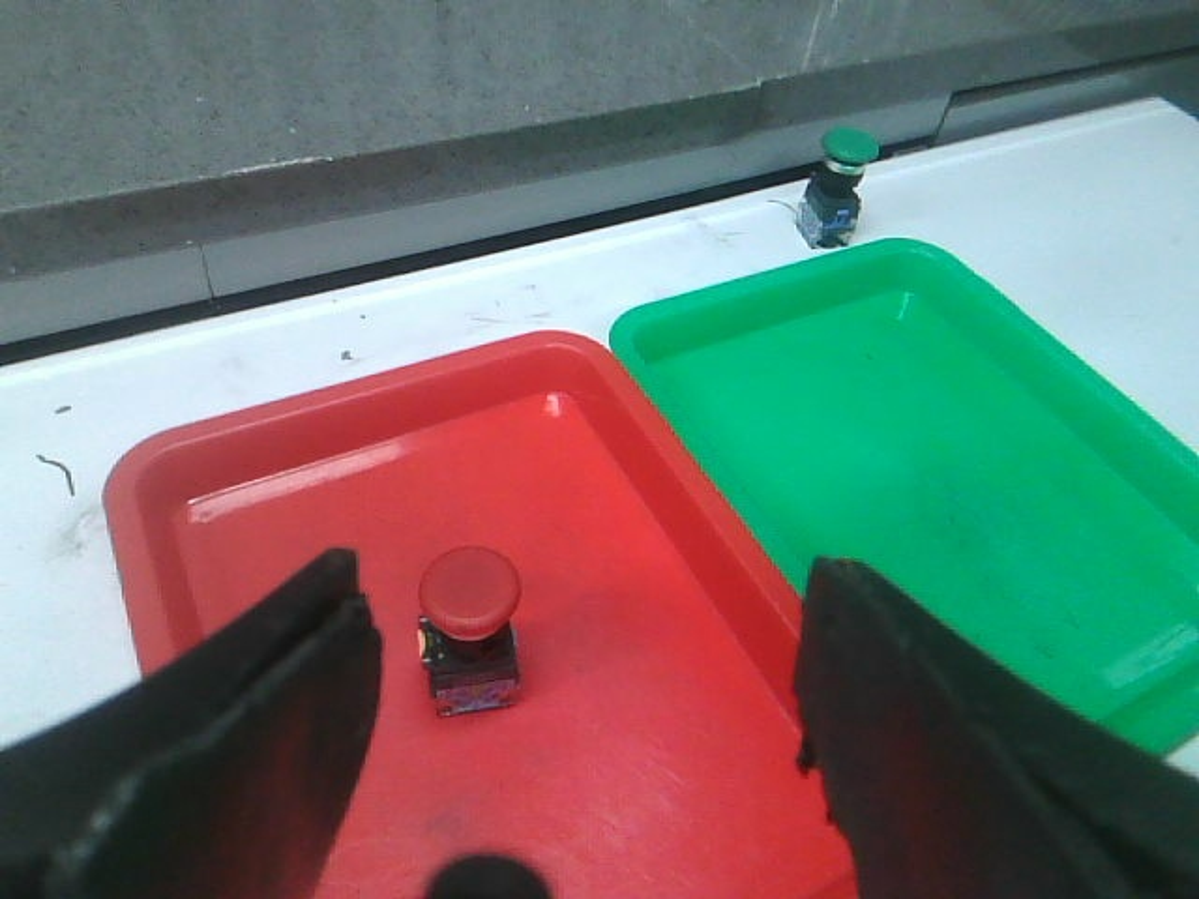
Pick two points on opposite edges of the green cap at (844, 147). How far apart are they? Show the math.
Actual size ≈ 3.8 cm
Opposite edges: (823, 147), (877, 147)
Size in the image = 877 - 823 = 54 px
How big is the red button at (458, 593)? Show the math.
Actual size ≈ 3.7 cm
Opposite edges: (420, 593), (519, 593)
Size in the image = 519 - 420 = 99 px
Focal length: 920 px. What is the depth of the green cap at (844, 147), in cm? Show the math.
Distance from the camera = focal length * actual size / size in the image = 920 * 3.8 / 54 = 64.7 cm
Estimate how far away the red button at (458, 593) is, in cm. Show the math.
Distance from the camera = focal length * actual size / size in the image = 920 * 3.7 / 99 = 34.4 cm
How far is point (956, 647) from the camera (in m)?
0.09
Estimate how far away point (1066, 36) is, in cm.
75.1
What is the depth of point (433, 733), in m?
0.38
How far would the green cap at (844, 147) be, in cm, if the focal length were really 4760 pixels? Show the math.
Distance from the camera = focal length * actual size / size in the image = 4760 * 3.8 / 54 = 335.0 cm
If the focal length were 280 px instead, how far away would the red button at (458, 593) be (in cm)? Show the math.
Distance from the camera = focal length * actual size / size in the image = 280 * 3.7 / 99 = 10.5 cm
